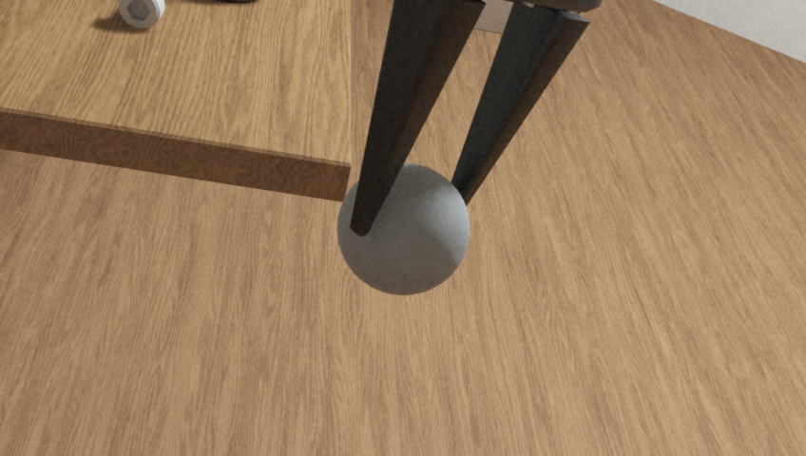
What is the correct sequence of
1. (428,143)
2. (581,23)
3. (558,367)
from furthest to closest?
(428,143)
(558,367)
(581,23)

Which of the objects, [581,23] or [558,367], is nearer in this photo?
[581,23]

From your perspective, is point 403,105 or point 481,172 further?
point 481,172

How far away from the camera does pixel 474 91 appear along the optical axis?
8.956 ft

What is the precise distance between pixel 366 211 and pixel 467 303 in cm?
151.8

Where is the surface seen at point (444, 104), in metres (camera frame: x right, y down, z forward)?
(0.095, -0.284, 2.635)

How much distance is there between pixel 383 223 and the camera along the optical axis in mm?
465

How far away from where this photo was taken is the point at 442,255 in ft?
1.544

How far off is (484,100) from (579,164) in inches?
80.52

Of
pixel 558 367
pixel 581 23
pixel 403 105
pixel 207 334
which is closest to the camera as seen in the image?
pixel 403 105

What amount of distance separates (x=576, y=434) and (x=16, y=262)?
2.973 feet

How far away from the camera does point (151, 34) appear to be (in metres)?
0.852

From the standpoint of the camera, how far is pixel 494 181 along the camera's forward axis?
2.361m

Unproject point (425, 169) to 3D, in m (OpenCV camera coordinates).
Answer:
(0.009, -0.024, 0.482)

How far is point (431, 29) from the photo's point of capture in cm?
41.4

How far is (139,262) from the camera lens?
1870 millimetres

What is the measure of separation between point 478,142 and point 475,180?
0.056 feet

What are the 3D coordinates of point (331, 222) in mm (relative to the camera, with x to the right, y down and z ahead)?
(-131, -10, 2095)

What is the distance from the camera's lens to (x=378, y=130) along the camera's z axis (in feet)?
1.450

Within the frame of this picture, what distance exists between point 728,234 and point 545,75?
198.5cm

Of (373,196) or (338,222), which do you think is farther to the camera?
(338,222)

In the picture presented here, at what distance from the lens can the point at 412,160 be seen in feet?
7.773

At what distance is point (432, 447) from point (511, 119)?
47.15 inches
